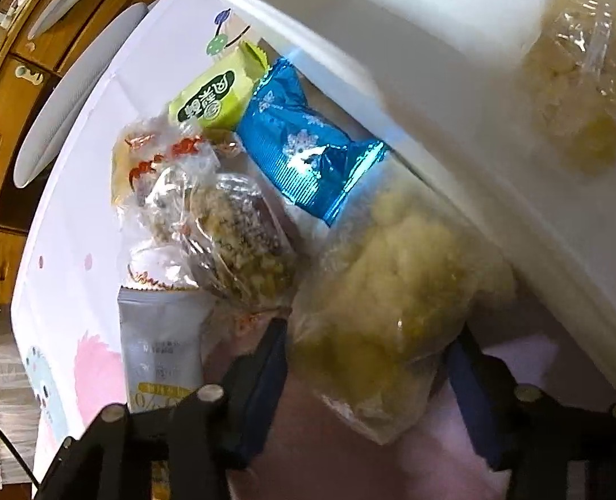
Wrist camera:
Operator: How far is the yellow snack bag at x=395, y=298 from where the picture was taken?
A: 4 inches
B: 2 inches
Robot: A
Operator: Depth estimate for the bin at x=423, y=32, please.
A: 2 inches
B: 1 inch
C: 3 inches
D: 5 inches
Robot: D
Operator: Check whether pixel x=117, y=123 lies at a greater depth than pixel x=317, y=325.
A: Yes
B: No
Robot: A
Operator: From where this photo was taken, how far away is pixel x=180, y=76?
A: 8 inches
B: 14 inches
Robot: A
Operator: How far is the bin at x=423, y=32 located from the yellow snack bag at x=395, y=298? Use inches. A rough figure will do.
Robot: 5 inches
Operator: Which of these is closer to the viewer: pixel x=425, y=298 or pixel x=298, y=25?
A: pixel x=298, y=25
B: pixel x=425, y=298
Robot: A
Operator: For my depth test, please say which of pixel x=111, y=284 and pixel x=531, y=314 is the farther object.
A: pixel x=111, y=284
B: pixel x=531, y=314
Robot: A
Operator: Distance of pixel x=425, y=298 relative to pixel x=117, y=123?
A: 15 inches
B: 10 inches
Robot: B
